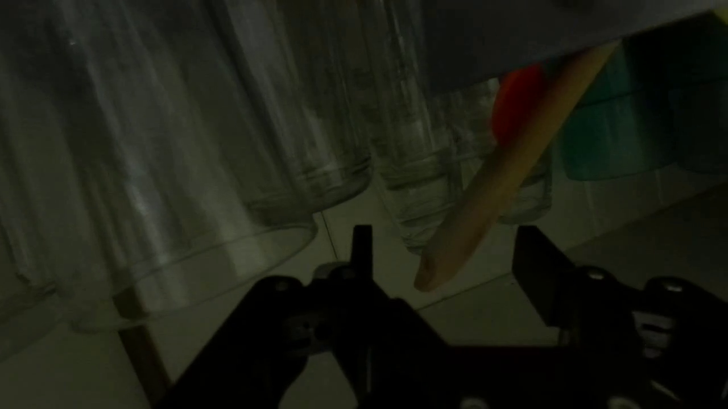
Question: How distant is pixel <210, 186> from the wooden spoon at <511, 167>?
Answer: Looks like 12.2 centimeters.

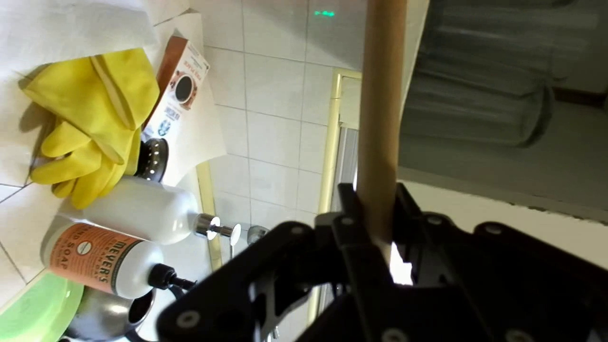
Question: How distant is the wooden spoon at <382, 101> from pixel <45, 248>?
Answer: Looks like 44.8 centimeters.

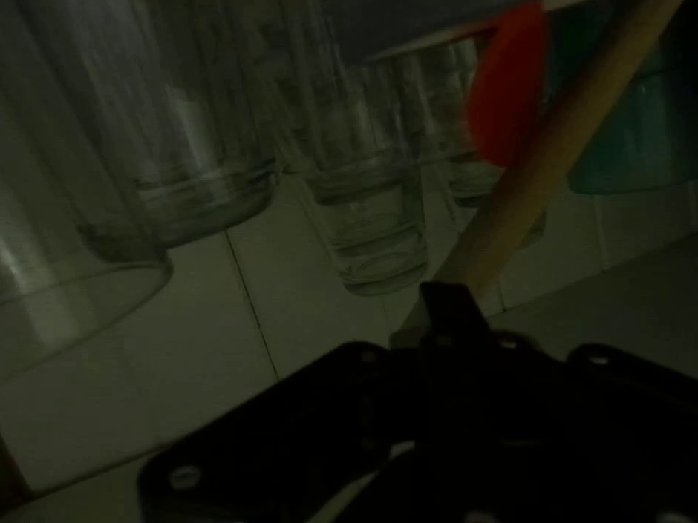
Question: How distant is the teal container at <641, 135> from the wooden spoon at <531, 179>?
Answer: Looks like 16.0 centimeters.

